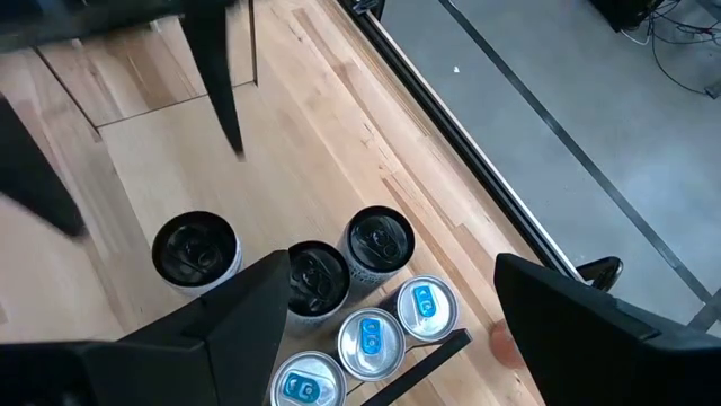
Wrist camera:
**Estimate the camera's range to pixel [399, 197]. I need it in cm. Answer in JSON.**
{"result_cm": 53.2}

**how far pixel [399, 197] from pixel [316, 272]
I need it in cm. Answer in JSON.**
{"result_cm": 28.9}

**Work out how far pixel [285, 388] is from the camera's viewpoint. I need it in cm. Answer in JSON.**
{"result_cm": 24.7}

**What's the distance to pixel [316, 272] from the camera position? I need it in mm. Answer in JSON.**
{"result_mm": 261}

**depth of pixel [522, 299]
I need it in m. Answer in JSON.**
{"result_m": 0.091}

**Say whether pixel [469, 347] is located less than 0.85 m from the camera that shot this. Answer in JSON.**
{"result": true}

